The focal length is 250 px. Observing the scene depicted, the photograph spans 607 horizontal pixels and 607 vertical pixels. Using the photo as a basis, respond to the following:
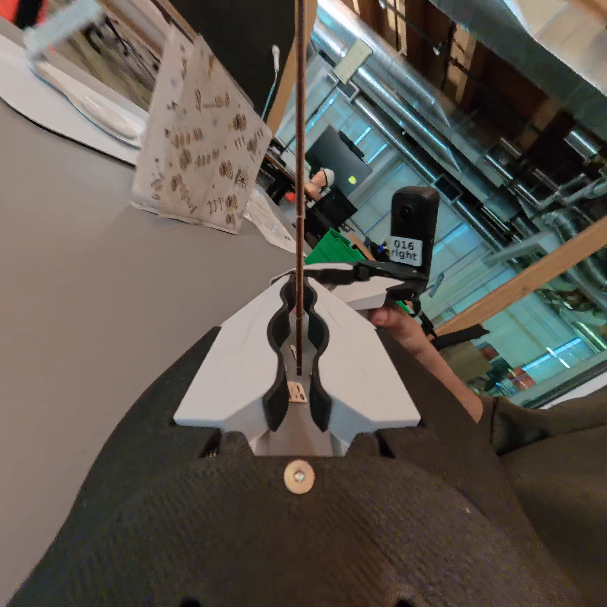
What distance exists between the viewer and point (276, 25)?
33.0cm

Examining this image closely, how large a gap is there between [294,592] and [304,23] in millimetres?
170

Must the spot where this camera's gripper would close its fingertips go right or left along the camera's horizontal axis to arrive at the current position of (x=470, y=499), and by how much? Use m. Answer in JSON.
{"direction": "right", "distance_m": 0.033}

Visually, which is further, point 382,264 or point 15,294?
point 382,264

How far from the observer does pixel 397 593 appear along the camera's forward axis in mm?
38

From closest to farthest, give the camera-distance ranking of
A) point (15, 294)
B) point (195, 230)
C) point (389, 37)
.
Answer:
point (15, 294), point (195, 230), point (389, 37)

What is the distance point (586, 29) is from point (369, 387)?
10.485 ft

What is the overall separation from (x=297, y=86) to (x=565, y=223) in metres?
4.414

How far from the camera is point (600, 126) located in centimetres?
191.1

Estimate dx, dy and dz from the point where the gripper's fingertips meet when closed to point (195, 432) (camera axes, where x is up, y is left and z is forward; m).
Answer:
(-0.046, 0.026, -0.091)

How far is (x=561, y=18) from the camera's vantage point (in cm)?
179.3

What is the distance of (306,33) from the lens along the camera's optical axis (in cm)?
37.8

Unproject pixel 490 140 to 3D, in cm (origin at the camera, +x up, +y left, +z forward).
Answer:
(248.8, -284.5, 388.1)

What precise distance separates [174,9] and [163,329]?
0.289 metres

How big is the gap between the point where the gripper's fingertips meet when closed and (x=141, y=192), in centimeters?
22.9

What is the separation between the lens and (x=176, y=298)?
0.226 m

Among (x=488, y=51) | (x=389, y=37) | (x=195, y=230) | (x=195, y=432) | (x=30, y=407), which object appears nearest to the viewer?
(x=195, y=432)

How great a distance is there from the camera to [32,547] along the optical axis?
9.2 cm

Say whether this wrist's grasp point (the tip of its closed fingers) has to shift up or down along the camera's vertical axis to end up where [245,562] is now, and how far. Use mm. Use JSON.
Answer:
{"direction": "down", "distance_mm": 55}

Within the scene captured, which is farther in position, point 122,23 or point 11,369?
point 122,23

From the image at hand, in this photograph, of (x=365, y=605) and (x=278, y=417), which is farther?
(x=278, y=417)

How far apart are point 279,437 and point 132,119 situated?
511 millimetres

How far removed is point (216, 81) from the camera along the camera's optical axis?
10.41 inches

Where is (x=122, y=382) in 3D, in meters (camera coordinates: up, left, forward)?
(-0.046, 0.106, 0.149)

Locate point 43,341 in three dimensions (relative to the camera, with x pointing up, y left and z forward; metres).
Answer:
(-0.020, 0.137, 0.134)

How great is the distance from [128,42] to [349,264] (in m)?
6.322

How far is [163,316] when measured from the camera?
202mm
